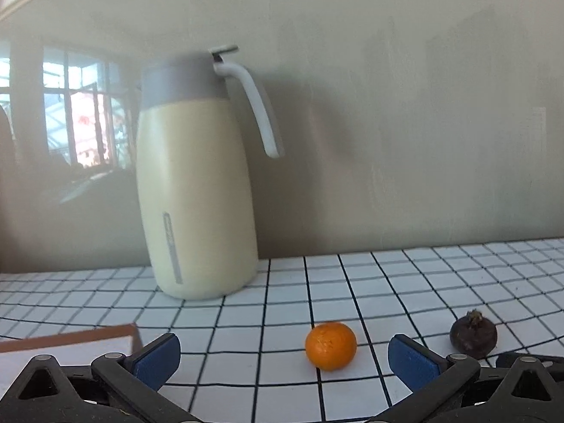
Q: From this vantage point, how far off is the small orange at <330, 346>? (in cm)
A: The camera is 22.8 cm from the small orange at <330, 346>.
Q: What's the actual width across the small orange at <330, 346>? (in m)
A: Roughly 0.040 m.
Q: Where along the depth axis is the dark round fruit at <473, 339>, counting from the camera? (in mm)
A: Estimated at 220 mm.
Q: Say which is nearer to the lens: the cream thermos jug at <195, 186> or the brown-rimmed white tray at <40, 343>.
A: The brown-rimmed white tray is closer.
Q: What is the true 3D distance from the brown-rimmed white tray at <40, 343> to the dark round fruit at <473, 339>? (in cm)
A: approx 36.0 cm
